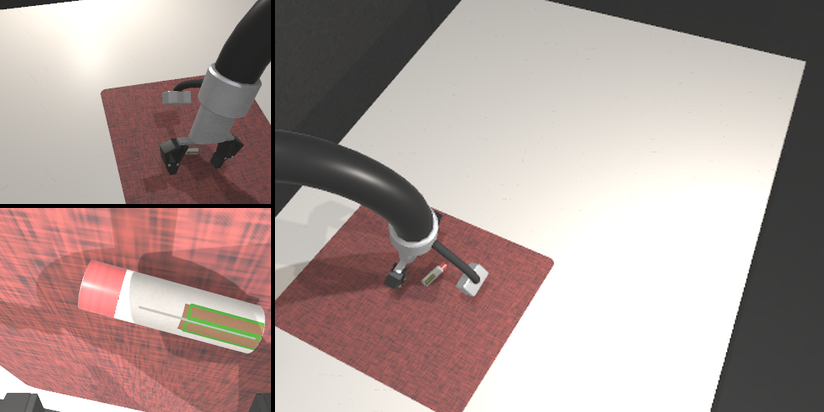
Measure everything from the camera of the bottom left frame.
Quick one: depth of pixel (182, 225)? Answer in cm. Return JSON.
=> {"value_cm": 6.5}
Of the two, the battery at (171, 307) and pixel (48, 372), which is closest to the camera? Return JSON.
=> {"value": "battery at (171, 307)"}
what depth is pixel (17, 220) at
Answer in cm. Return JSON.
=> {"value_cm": 7.6}
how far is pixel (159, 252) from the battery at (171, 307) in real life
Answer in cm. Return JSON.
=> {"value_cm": 1.4}
